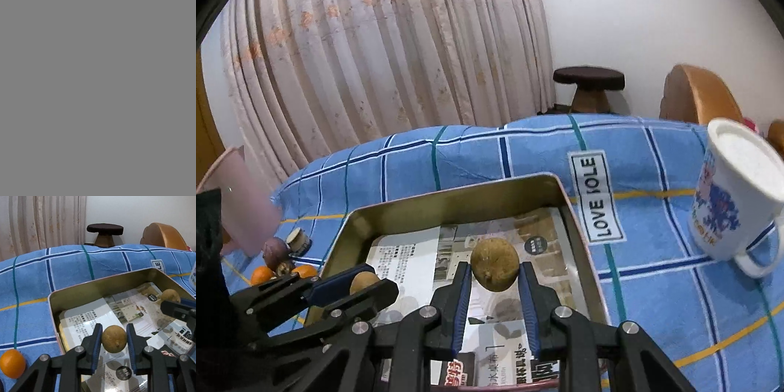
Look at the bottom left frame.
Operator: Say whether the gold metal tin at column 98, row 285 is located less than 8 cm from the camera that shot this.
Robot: No
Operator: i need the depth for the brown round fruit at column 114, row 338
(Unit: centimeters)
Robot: 9.5 cm
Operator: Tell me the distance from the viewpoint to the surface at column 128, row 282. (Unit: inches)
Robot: 8.0 in
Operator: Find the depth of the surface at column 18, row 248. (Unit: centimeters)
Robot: 89.4 cm
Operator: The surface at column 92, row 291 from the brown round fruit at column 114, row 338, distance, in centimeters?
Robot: 9.7 cm
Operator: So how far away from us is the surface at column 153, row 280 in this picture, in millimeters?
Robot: 223 mm
